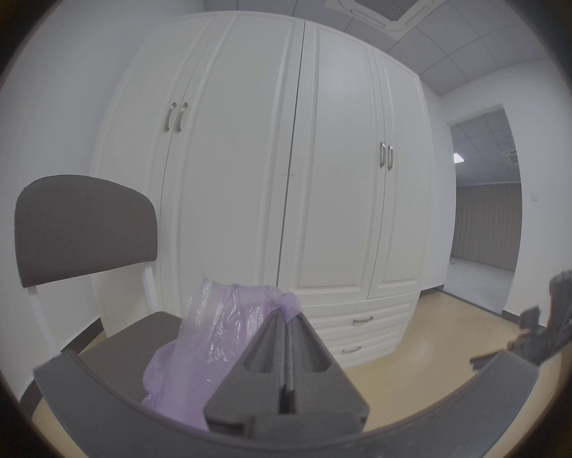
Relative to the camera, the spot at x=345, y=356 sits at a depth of 24.3 inches.
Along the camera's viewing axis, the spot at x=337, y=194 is 20.7 inches out.
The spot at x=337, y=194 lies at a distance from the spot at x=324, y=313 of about 17.5 inches.
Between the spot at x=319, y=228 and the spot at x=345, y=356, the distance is 26.0 inches.
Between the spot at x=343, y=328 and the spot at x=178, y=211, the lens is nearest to the spot at x=178, y=211.
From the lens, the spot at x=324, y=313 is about 21.9 inches away.
